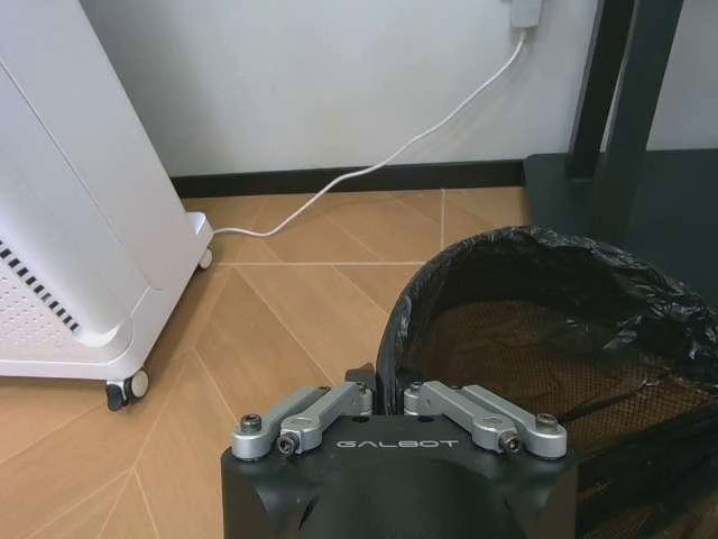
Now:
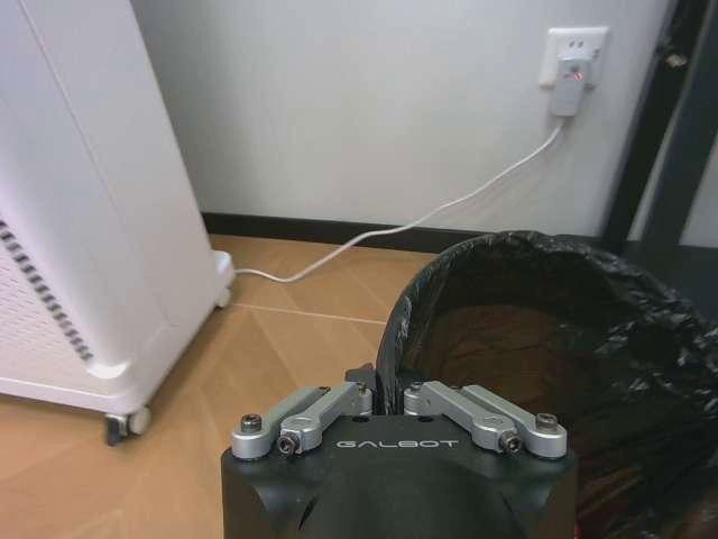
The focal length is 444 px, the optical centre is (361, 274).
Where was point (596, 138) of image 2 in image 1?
[560, 48]
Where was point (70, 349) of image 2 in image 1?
[58, 323]
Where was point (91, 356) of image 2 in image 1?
[79, 326]
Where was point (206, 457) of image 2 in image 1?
[210, 410]
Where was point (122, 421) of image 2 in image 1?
[121, 386]
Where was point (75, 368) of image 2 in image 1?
[66, 340]
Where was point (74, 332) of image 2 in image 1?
[59, 307]
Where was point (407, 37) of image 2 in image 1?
out of view
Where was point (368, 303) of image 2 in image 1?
[350, 246]
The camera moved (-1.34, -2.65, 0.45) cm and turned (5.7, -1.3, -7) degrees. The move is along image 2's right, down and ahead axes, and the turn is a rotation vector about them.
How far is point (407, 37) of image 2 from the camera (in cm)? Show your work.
Same point in image 1: out of view, so can't triangulate
Depth ≈ 73.0 cm
